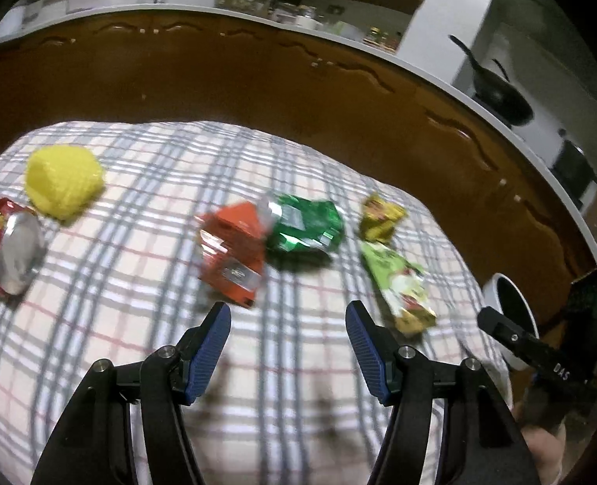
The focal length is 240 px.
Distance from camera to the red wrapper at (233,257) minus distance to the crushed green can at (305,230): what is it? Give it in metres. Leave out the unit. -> -0.058
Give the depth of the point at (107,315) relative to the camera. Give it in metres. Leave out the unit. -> 0.125
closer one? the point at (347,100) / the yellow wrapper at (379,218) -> yellow wrapper at (379,218)
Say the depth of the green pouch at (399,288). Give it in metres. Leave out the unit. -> 0.220
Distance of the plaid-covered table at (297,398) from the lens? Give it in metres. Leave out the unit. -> 0.142
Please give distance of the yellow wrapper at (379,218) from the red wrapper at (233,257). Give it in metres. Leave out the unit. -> 0.175
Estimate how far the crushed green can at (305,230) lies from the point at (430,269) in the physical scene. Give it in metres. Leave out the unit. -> 0.211
